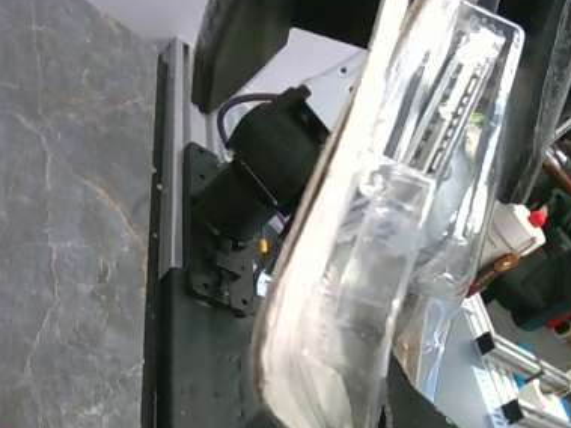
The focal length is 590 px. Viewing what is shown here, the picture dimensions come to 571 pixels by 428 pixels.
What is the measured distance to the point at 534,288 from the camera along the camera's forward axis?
2.530 meters

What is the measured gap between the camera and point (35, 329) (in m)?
0.380

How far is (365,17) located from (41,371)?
29.1cm

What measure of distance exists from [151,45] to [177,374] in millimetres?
432

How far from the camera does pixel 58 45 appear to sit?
59.4 cm

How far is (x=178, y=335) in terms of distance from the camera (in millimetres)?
454

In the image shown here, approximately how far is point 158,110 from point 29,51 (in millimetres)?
135

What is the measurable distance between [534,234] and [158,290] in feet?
1.703

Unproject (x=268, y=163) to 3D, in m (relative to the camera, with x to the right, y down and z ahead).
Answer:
(-0.012, -0.039, 0.484)

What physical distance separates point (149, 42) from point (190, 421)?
518mm

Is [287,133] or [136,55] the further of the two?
[136,55]

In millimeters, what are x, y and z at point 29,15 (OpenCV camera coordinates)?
(-233, -180, 592)

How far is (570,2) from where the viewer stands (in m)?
0.121

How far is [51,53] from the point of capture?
0.580m

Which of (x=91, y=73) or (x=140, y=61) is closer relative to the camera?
(x=91, y=73)

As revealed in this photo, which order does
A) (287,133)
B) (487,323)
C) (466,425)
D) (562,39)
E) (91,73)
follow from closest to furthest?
(562,39) → (287,133) → (91,73) → (466,425) → (487,323)

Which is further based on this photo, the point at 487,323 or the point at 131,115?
the point at 487,323

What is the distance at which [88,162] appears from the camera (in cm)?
51.5

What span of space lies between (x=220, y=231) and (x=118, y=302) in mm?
132

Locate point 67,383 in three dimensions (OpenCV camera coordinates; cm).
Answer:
(-13.3, 10.4, 36.8)

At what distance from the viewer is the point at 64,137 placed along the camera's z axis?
515 millimetres

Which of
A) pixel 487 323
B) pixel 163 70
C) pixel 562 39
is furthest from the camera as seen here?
pixel 487 323

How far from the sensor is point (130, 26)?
0.753 metres
